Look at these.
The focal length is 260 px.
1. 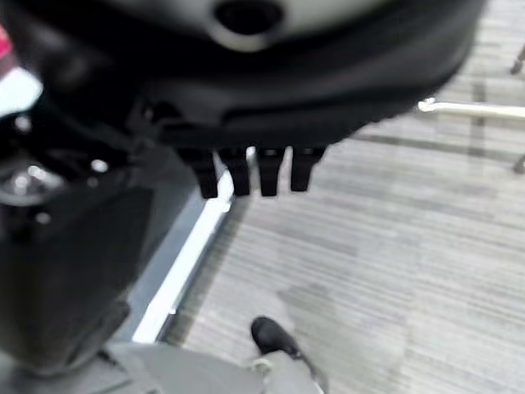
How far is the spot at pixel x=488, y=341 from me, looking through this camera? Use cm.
46.6
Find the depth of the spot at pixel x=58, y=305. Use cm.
6.5
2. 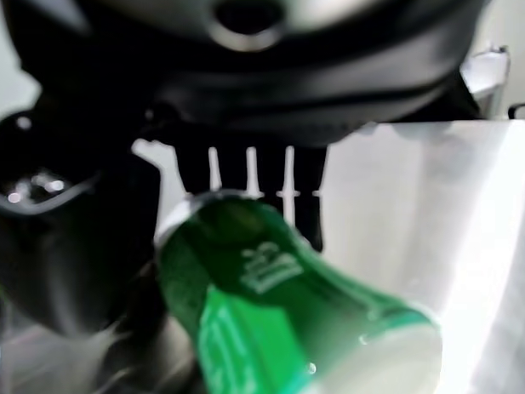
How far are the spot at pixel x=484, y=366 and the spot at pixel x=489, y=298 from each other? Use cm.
3.8
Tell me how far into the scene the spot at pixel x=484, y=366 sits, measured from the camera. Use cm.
11.1
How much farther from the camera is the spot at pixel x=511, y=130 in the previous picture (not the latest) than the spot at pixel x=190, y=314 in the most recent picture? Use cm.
59.5
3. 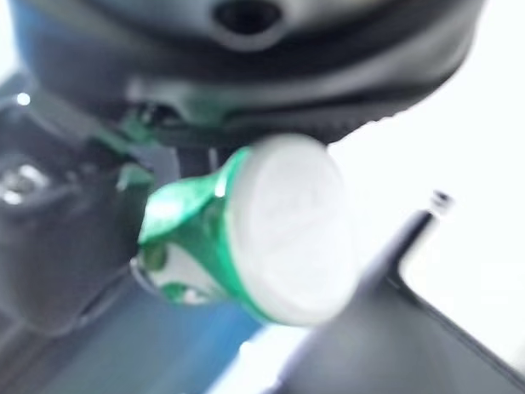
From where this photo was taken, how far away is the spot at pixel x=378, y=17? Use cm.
4.7
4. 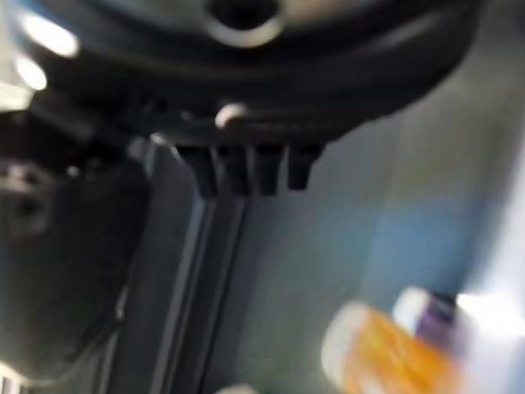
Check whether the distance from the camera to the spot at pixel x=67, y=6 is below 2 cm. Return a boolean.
false
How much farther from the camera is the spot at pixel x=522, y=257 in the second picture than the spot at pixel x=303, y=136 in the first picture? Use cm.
8.6
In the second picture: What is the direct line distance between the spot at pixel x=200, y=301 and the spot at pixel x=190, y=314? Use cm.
0.6
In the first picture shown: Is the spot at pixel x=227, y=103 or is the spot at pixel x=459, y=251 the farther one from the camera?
spot at pixel x=459, y=251
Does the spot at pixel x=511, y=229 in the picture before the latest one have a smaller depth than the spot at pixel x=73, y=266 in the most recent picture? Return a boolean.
false
